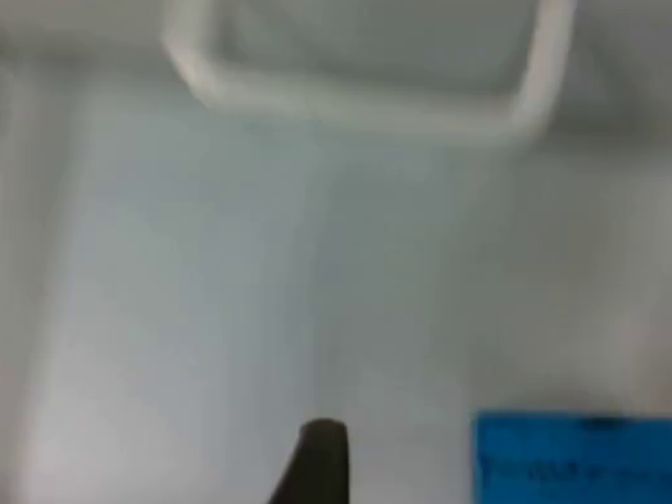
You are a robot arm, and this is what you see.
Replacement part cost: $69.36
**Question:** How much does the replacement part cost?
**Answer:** The replacement part costs $69.36.

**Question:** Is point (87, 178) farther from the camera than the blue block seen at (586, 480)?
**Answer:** yep

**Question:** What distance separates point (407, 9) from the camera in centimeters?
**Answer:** 14.8 cm

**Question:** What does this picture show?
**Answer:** A blurry close view of a pale, smooth surface with a white handle-like bar at the top, a dark gripper tip at the bottom and part of a blue object with dark markings in the lower right corner.

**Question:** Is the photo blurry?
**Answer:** Yes, it's blurry.

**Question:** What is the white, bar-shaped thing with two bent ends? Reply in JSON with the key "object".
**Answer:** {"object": "handle"}

